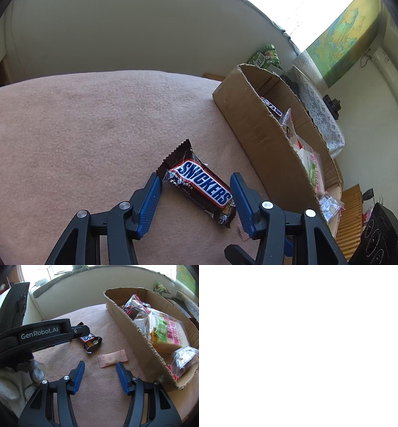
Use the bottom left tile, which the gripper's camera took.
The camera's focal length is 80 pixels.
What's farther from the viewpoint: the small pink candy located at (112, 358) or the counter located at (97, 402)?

The small pink candy.

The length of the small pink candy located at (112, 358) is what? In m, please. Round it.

0.05 m.

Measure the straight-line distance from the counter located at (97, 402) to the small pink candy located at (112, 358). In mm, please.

77 mm.

